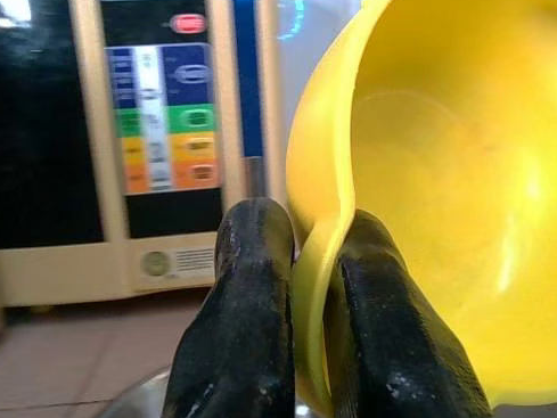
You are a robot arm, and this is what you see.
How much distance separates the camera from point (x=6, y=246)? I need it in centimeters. 31.3
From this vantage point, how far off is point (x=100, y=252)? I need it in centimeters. 32.2
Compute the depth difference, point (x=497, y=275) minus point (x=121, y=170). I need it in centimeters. -16.0
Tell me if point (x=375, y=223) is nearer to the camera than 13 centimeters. yes
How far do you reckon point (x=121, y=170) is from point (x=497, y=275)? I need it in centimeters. 24.6
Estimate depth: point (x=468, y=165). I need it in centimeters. 15.9
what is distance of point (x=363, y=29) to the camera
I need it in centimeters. 8.8
